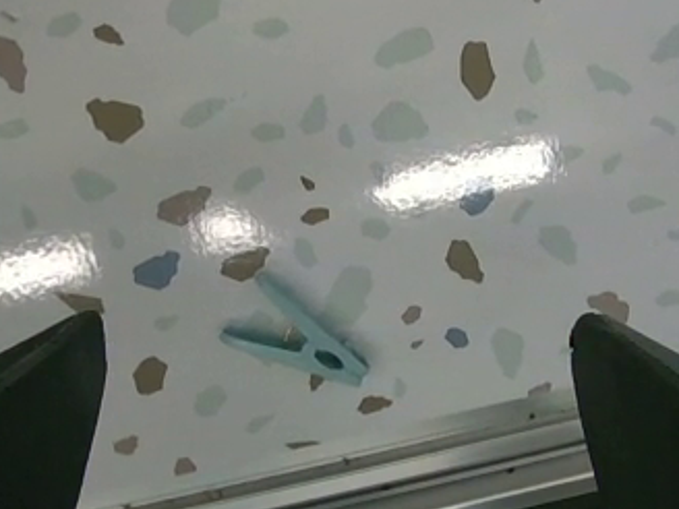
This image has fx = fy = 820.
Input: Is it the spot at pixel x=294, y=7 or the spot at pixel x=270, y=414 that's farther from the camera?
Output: The spot at pixel x=270, y=414.
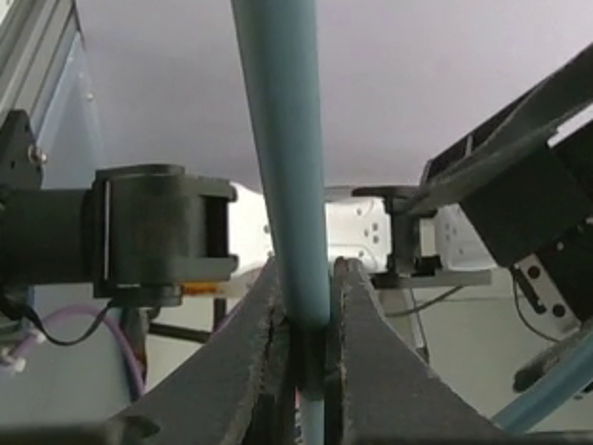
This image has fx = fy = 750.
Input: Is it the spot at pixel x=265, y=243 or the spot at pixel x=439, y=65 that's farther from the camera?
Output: The spot at pixel x=439, y=65.
